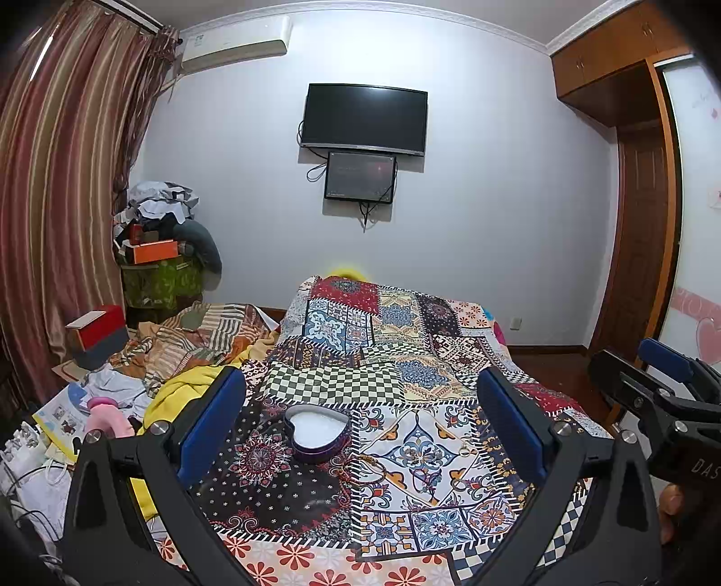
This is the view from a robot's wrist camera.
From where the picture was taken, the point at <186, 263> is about 5 feet away.
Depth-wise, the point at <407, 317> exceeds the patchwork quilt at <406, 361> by 1 foot.
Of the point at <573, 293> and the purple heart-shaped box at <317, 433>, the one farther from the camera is the point at <573, 293>.
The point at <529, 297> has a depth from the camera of 6 feet.
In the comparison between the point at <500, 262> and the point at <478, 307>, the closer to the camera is the point at <478, 307>.
